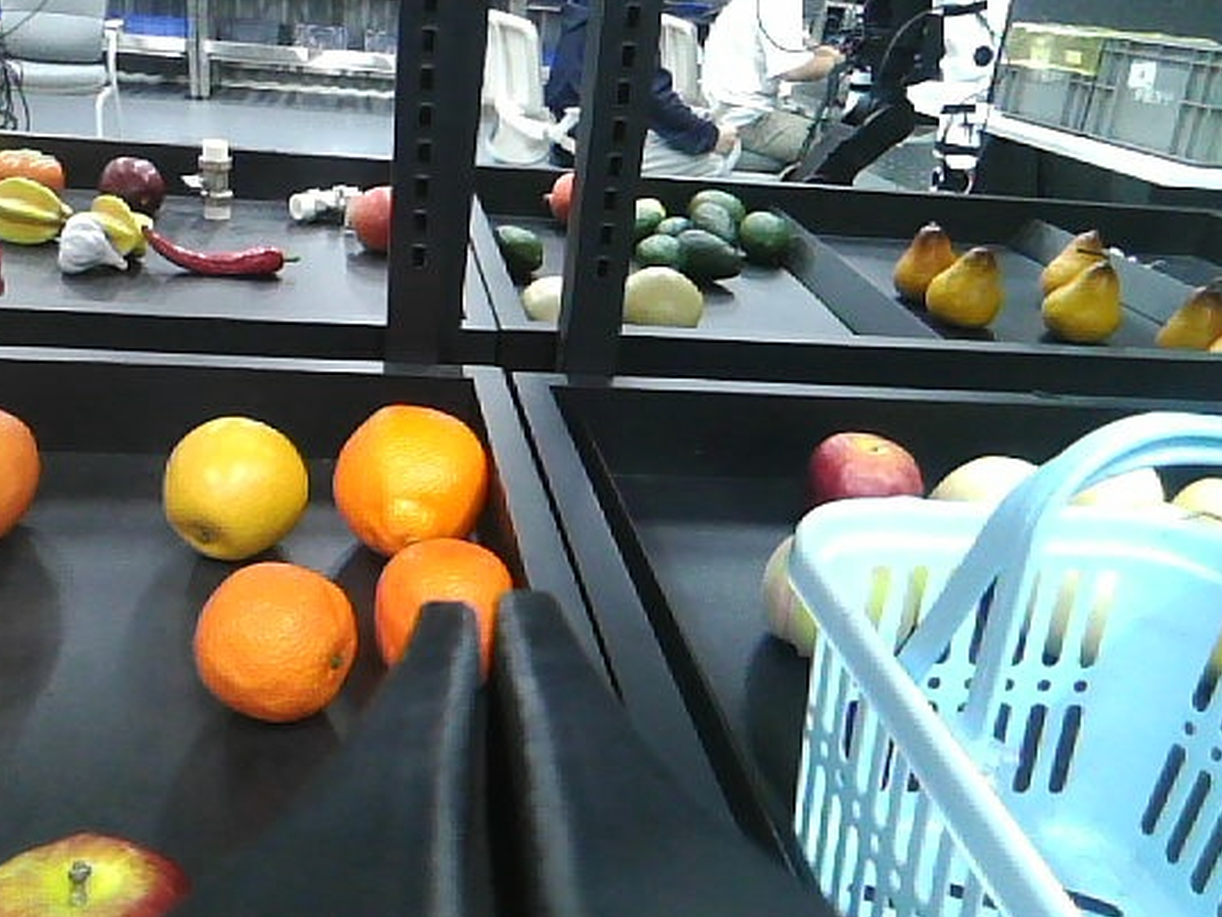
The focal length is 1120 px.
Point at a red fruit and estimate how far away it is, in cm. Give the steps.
Position in the image: (368, 211)
Edges: (369, 190), (369, 249)
Size in the image = 249 - 190 = 59 px
Physical size ≈ 7.0 cm
Distance from the camera = focal length × physical size / size in the image = 1120 × 7.0 / 59 = 132.9 cm
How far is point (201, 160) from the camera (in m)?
1.405
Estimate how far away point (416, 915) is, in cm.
6.4
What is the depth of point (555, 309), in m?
1.004
